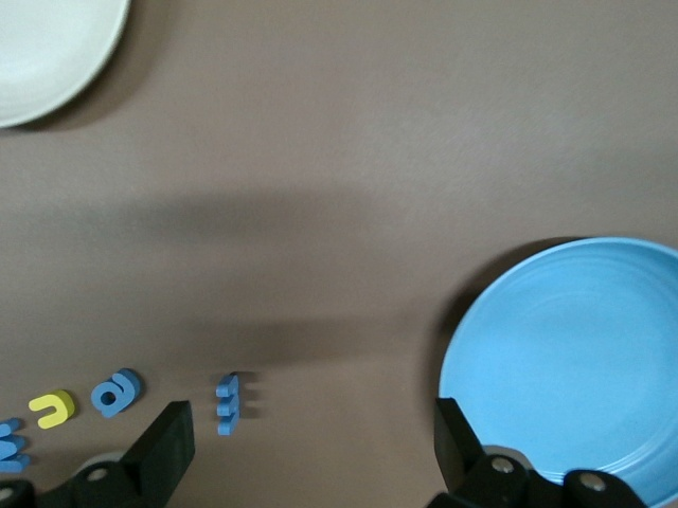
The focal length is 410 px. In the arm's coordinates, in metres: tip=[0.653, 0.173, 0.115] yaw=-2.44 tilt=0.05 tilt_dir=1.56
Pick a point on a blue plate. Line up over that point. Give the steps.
Blue plate: at (572, 361)
Spot straight below the gripper: (329, 316)
Error right in the image ≈ 0.167 m
Error up in the image ≈ -0.034 m
Image right, in the arm's axes = (cos(yaw), sin(yaw)) = (cos(-2.44), sin(-2.44)) = (-0.764, -0.645)
Image up, in the arm's axes = (-sin(yaw), cos(yaw)) = (0.645, -0.764)
Move = error right · image right + error up · image up = 0.167 · (-0.764, -0.645) + (-0.034) · (0.645, -0.764) = (-0.150, -0.082) m
New position = tip + move = (0.653, 0.173) + (-0.150, -0.082) = (0.503, 0.091) m
Length of the move = √((-0.150)² + (-0.082)²) = 0.171 m
Lined up already (within 0.02 m)? 0.171 ≥ 0.02, so no
